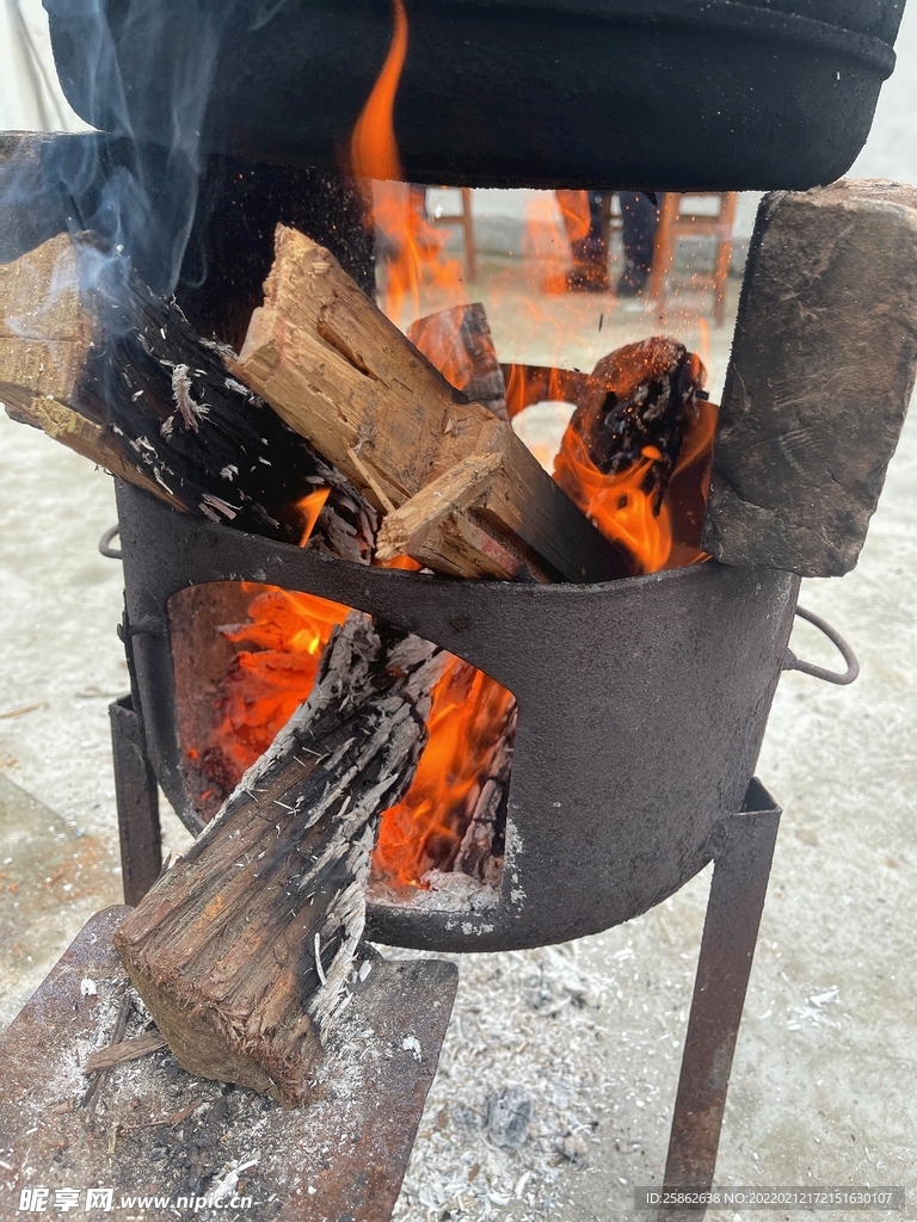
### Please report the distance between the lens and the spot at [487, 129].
roughly 634mm

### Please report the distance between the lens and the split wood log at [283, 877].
roughly 730mm

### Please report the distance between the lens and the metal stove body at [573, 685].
roughly 737mm

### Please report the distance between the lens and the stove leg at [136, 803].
roughly 949mm

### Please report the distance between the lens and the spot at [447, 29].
roughly 611mm

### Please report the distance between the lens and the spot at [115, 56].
roughly 670mm

